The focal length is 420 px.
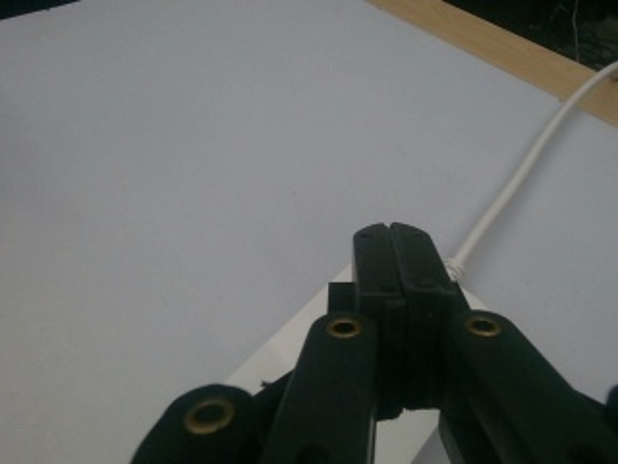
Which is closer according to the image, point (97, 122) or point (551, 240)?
point (551, 240)

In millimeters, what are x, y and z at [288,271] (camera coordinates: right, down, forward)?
(-10, 21, 220)

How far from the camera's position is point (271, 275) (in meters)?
0.220

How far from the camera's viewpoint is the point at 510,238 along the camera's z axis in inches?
8.85

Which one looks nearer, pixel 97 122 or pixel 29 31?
pixel 97 122

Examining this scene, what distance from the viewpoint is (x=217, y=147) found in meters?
0.284

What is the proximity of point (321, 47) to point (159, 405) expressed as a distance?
30.2 cm

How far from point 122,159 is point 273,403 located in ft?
0.836

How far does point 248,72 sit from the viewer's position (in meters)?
0.340

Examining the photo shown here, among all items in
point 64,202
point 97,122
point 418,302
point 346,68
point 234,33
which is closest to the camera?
point 418,302

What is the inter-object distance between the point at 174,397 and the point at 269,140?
171 millimetres

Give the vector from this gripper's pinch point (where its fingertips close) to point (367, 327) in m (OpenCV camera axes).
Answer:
(-0.008, 0.010, -0.040)

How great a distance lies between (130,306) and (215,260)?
46 mm

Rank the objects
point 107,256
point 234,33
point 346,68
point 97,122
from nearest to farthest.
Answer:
point 107,256 → point 97,122 → point 346,68 → point 234,33

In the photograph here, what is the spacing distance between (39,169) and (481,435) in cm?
30.0

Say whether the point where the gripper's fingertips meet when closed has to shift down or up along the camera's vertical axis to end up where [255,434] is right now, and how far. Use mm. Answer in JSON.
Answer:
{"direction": "down", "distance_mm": 21}

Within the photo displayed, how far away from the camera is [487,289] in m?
0.206

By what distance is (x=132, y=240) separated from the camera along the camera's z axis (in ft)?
0.782

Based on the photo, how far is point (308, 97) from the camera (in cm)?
31.6

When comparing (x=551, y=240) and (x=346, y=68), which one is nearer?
(x=551, y=240)

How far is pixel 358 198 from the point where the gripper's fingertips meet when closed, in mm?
141

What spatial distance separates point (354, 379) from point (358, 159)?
0.223 metres

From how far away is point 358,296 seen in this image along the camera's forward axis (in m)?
0.077

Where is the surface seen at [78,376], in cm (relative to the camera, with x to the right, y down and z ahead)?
(-10.1, 6.3, 19.2)

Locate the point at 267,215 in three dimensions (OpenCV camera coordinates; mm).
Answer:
(-23, -9, 245)

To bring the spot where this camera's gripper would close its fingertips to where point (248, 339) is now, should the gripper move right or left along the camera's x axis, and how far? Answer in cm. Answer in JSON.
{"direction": "left", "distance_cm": 4.6}

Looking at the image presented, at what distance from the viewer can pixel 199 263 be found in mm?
226
